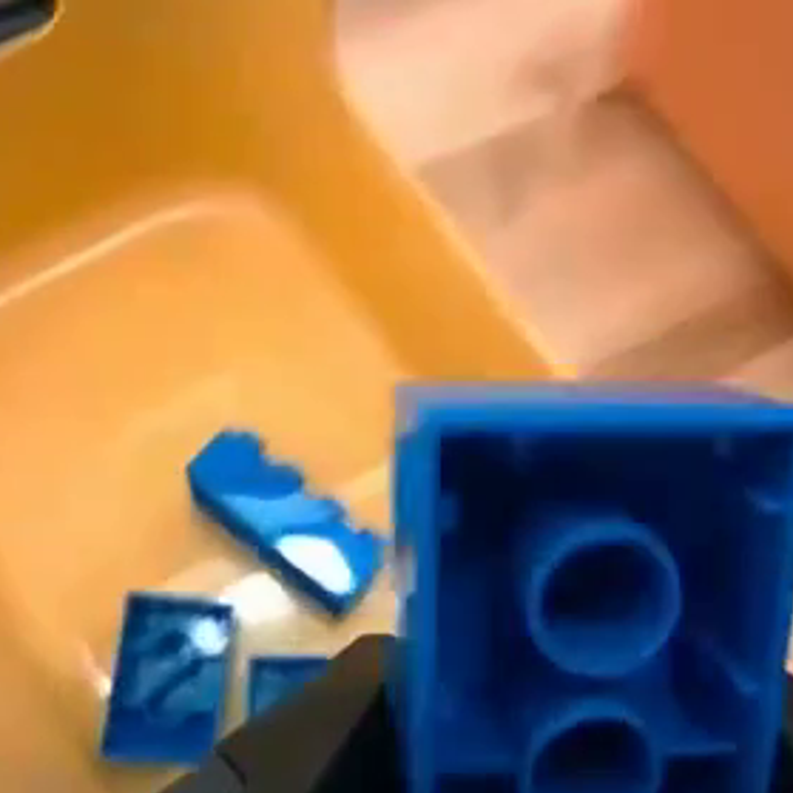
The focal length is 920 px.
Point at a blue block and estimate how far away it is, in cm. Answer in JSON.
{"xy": [598, 669], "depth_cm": 7.5}
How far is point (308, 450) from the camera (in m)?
0.32
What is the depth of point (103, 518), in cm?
29.7
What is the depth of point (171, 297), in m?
0.32
